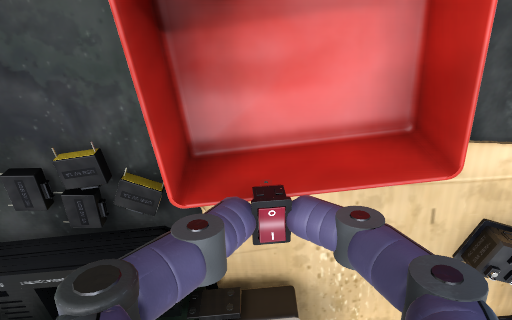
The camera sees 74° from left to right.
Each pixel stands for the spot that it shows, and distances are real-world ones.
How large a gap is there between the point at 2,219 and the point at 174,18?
21.3 cm

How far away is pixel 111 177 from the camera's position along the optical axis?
25.2 cm

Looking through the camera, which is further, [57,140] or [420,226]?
[420,226]

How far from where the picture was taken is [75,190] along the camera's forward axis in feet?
0.825

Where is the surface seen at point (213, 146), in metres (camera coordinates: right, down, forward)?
(-0.029, -0.009, 0.237)

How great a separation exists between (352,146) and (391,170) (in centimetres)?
3.6

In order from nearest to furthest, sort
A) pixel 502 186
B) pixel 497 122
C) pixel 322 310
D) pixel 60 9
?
pixel 60 9, pixel 497 122, pixel 502 186, pixel 322 310

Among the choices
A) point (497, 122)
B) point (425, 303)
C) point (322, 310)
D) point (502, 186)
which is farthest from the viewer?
point (322, 310)

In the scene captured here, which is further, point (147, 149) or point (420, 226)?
point (420, 226)

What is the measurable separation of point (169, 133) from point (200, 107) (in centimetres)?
3.6

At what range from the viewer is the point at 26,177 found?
9.38 inches

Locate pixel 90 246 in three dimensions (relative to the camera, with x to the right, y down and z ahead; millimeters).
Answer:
(-127, 66, 263)

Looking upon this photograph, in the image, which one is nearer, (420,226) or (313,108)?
(313,108)

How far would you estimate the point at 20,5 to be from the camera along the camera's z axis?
0.194 m

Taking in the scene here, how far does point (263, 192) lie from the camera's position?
5.14 inches

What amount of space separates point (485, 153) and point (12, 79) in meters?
0.320

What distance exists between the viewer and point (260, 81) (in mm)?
215

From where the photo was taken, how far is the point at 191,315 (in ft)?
0.901

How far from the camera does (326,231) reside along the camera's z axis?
11.7 cm

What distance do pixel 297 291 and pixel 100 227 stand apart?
0.178m

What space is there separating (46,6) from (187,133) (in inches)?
4.21

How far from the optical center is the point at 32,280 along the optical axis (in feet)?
0.821

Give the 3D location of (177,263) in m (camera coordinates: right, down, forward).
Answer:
(-0.022, 0.029, 0.097)
